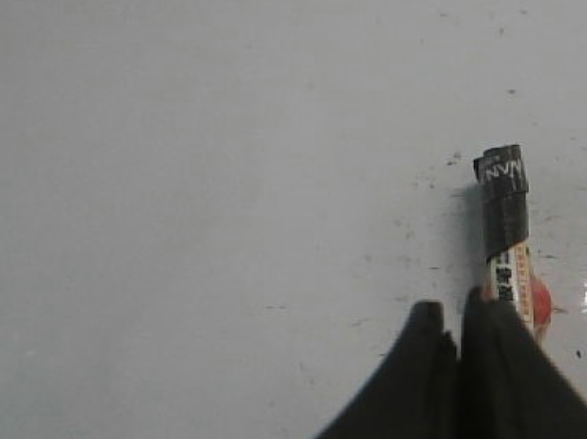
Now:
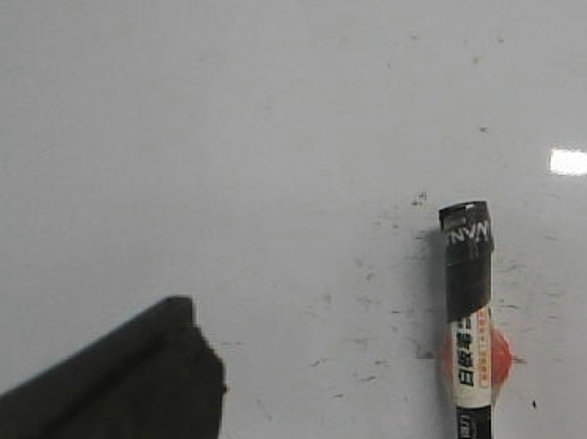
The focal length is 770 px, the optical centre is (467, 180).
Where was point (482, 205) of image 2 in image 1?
[515, 147]
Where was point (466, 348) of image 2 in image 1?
[506, 282]
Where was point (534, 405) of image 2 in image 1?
[578, 355]
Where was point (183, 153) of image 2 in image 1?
[231, 129]
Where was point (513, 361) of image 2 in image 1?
[555, 310]
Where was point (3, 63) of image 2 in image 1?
[71, 60]
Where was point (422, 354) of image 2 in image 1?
[463, 308]
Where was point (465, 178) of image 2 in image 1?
[496, 134]
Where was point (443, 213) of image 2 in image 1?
[477, 161]
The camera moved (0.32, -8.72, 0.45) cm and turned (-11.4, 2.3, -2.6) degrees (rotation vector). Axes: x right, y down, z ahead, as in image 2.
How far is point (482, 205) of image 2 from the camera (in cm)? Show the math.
Match in image 1: (515, 147)
Lens distortion: small
Without the rotation = (515, 147) rotated by (11.4, -2.3, 2.6) degrees = (490, -8)
Parallax in y = -8 − 205 = -213 px
Pixels from centre = -8 − 180 = -188 px
Depth = (focal length × move down − pixels from centre × move ahead) ÷ parallax = (770 × (-8.72) − (-188) × 0.45) ÷ (-213) = (-6714.4 − (-84.6)) ÷ (-213) = -6629.8 ÷ (-213) = 31.1 cm
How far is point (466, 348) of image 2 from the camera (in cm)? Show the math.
Match in image 1: (506, 282)
Lens distortion: small
Without the rotation = (506, 282) rotated by (11.4, -2.3, 2.6) degrees = (474, 129)
Parallax in y = 129 − 348 = -219 px
Pixels from centre = 129 − 180 = -51 px
Depth = (focal length × move down − pixels from centre × move ahead) ÷ parallax = (770 × (-8.72) − (-51) × 0.45) ÷ (-219) = (-6714.4 − (-22.95)) ÷ (-219) = -6691.45 ÷ (-219) = 30.6 cm
